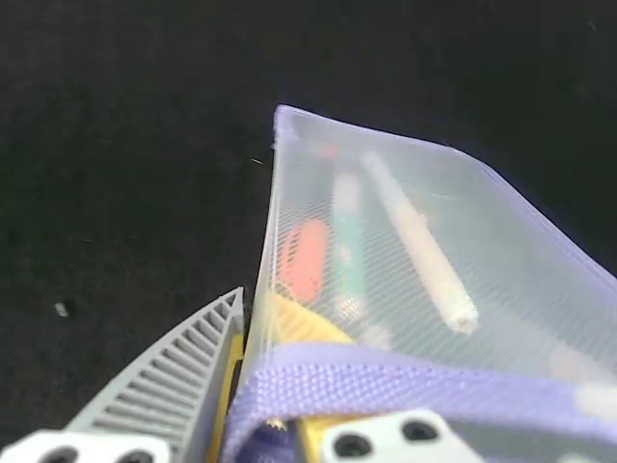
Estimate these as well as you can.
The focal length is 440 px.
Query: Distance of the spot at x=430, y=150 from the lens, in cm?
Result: about 27.4 cm
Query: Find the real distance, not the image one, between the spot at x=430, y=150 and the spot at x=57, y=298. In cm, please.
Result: about 23.8 cm
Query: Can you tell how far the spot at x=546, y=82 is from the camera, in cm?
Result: about 28.4 cm
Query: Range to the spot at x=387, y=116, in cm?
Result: about 27.2 cm
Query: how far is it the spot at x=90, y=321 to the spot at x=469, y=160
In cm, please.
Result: about 24.9 cm
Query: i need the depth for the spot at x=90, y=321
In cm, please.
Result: about 25.3 cm
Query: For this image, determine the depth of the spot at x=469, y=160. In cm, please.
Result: about 27.9 cm
